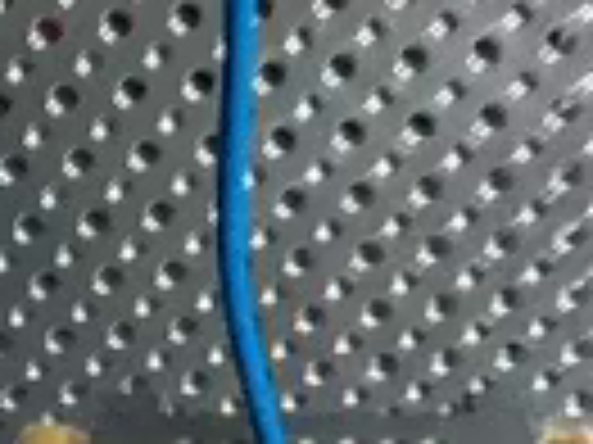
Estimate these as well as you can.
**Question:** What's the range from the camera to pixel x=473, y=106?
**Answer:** 38.2 centimetres

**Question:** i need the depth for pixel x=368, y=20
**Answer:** 37.5 centimetres

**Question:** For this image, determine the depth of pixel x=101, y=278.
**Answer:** 41.8 centimetres

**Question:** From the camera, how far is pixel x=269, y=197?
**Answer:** 39.9 centimetres

